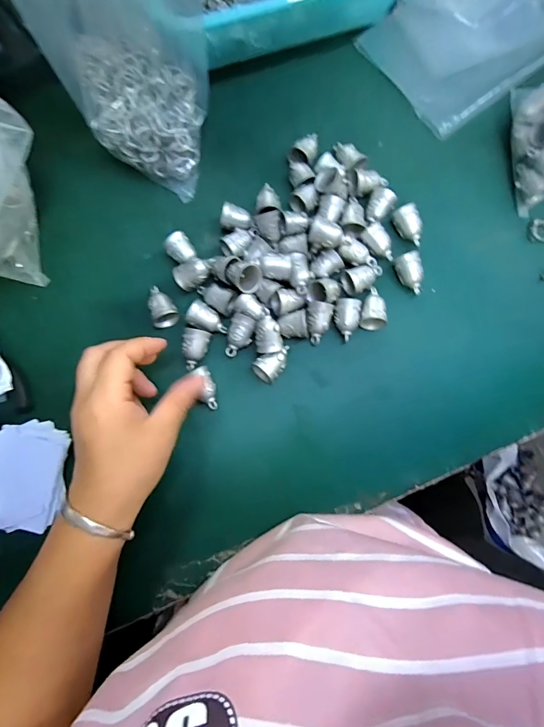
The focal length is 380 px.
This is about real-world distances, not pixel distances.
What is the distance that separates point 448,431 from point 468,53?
407mm

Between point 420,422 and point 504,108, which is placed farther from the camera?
point 504,108

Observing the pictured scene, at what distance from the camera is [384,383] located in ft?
1.153

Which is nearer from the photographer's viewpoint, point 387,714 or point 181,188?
point 387,714

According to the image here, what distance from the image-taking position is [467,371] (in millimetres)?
360

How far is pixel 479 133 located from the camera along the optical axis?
15.33 inches

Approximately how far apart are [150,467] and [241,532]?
116 mm

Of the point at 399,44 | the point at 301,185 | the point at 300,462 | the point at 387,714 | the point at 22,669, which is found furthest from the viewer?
the point at 399,44

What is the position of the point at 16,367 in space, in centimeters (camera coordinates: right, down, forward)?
(-22.8, 0.4, 34.0)

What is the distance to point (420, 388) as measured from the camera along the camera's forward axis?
0.351m

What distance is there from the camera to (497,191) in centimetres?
38.7

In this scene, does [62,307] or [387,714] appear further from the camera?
[62,307]

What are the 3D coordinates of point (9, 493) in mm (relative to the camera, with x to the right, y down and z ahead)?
(-221, 110, 320)

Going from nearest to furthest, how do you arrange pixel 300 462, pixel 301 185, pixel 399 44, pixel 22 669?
1. pixel 22 669
2. pixel 300 462
3. pixel 301 185
4. pixel 399 44

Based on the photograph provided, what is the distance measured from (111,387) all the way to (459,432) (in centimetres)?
29.4

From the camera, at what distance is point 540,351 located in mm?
359

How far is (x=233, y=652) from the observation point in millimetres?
173

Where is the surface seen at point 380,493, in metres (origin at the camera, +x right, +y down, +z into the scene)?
(0.095, 0.114, 0.331)

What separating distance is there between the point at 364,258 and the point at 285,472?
0.210m

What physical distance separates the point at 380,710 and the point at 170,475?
8.69 inches

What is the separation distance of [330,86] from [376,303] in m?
0.242

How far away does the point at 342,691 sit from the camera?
0.165m

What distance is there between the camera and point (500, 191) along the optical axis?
0.387 m
